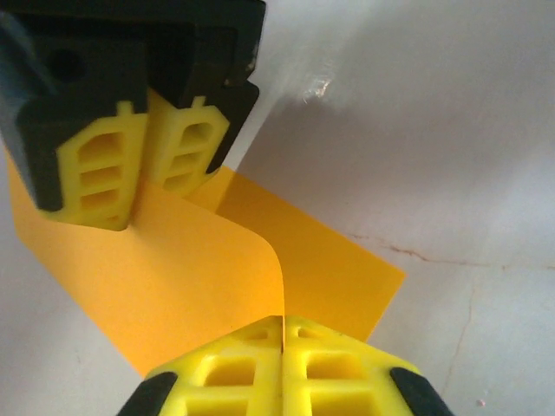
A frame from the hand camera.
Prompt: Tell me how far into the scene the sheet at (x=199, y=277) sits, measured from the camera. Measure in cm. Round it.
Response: 11 cm

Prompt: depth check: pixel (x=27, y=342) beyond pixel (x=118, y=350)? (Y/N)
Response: Y

